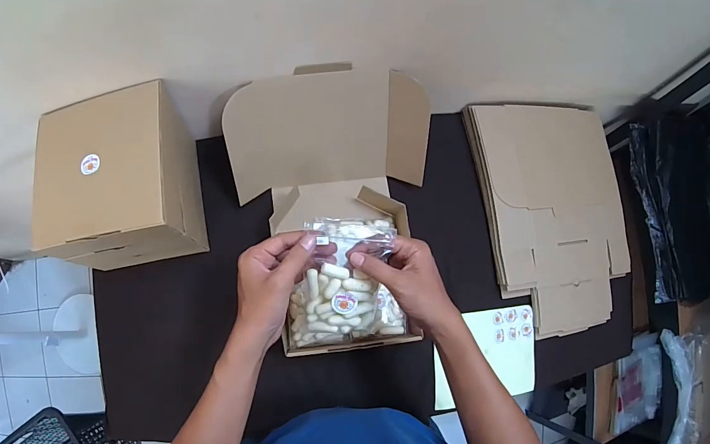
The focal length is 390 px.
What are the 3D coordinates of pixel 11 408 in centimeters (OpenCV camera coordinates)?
(-142.0, 77.5, 99.2)

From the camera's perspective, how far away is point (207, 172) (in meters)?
0.630

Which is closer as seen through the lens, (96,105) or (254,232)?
(96,105)

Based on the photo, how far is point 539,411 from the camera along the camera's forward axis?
1.230 metres

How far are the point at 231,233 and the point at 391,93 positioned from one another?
0.344m

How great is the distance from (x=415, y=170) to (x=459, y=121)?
17.1cm

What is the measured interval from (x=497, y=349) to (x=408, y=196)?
31.5 centimetres

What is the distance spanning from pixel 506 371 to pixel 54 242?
2.452 ft

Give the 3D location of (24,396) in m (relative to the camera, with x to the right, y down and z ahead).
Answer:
(-1.333, 0.705, 1.024)

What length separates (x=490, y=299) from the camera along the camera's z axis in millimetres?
652

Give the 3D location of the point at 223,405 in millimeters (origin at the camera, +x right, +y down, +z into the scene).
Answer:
(-129, 187, 345)

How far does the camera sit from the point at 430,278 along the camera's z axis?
405 millimetres

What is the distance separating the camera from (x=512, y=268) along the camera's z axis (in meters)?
0.646

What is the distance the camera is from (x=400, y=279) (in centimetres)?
39.5

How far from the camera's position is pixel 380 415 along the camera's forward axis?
1.357 feet

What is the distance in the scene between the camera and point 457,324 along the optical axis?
0.396 meters

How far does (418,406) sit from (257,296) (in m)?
0.392

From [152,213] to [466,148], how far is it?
0.555 m

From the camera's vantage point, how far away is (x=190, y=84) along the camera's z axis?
1.605 feet
